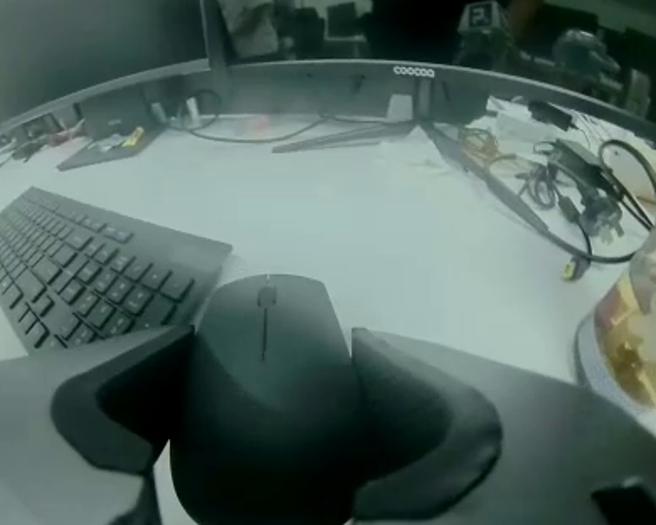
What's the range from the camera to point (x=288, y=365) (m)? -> That's 0.104 m.
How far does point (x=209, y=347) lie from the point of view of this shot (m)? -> It's 0.104 m away.
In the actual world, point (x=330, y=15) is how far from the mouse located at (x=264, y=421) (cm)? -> About 36.0 cm, straight-line.
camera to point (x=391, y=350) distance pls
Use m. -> It's about 0.094 m away.
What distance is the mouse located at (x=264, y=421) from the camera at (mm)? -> Maybe 86 mm.
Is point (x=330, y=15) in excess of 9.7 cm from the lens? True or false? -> True
